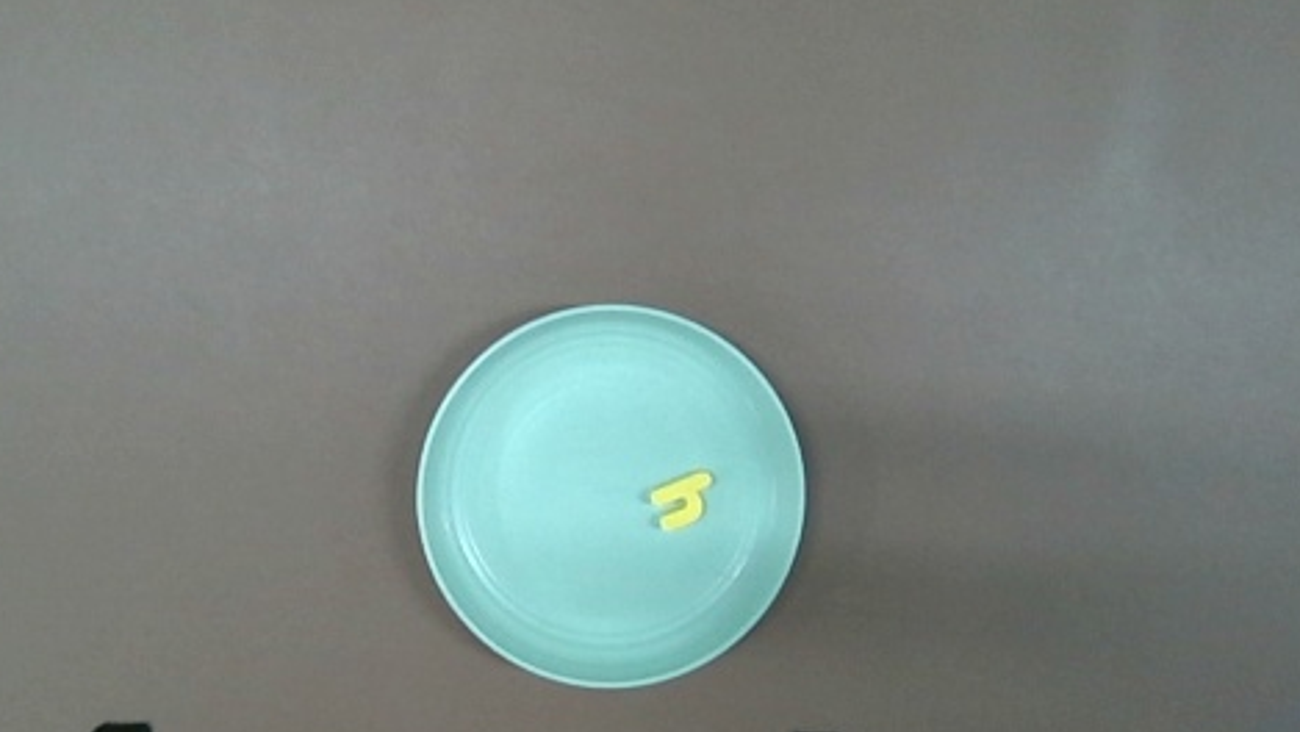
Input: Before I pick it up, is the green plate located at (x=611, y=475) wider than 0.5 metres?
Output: No.
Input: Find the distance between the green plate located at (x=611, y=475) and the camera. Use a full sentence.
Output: From the lens, the green plate located at (x=611, y=475) is about 0.573 metres away.
